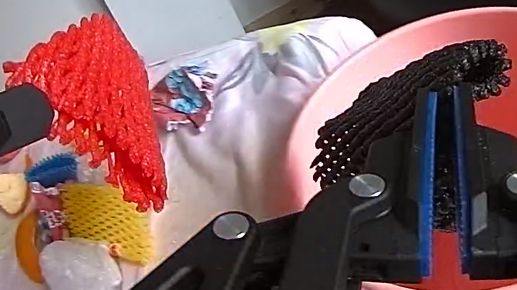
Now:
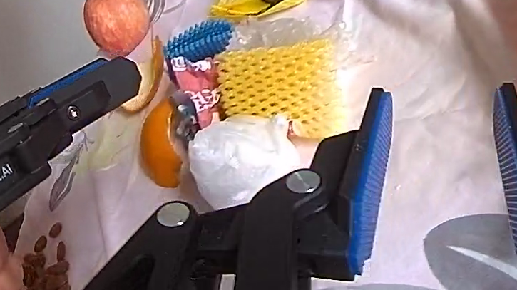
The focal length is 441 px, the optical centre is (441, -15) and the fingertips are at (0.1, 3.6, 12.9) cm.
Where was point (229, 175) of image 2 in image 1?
[66, 282]
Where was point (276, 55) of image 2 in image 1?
[100, 192]
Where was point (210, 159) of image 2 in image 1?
[54, 268]
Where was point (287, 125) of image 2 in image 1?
[109, 248]
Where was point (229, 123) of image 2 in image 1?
[67, 243]
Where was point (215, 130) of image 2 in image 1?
[57, 247]
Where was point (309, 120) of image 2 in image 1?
[127, 246]
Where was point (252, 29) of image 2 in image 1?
[89, 165]
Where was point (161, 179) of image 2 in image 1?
[31, 274]
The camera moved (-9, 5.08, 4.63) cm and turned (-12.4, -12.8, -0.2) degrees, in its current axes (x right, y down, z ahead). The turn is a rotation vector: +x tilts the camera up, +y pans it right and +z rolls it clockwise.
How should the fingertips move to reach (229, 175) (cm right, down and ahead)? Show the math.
Match in image 1: (66, 282)
Lens distortion: too large to triangulate
Depth ~ 18.9 cm
Right of the camera ~ -10.7 cm
Down from the camera ~ 9.6 cm
From the fingertips = (right, down, depth) - fingertips = (-10.7, 9.6, 18.9) - (0.1, 3.6, 12.9) = (-10.8, 6.0, 6.0) cm
Is that point where the fingertips would close? no
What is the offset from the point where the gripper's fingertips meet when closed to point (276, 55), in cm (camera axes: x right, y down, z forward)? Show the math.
Match in image 1: (100, 192)
Lens distortion: too large to triangulate
Depth ~ 24.5 cm
Right of the camera ~ -9.7 cm
Down from the camera ~ 4.1 cm
From the fingertips = (right, down, depth) - fingertips = (-9.7, 4.1, 24.5) - (0.1, 3.6, 12.9) = (-9.8, 0.5, 11.6) cm
Is that point where the fingertips would close? no
